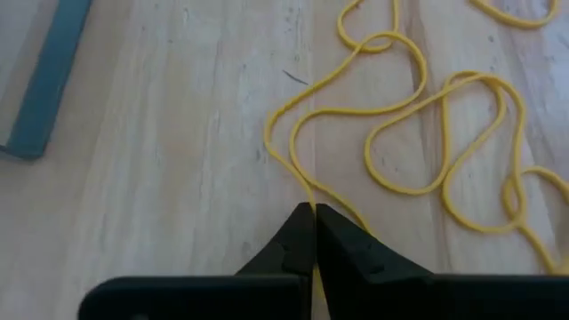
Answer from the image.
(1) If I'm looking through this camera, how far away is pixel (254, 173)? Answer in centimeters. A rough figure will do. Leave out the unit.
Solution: 12
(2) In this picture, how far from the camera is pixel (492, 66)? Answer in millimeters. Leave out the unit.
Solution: 136
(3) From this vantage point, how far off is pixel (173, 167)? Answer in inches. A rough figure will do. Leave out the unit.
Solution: 5
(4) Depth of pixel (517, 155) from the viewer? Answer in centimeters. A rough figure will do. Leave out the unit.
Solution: 12
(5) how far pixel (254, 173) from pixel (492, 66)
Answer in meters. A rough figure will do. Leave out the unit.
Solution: 0.12
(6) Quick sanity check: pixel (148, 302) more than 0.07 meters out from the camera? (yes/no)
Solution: No
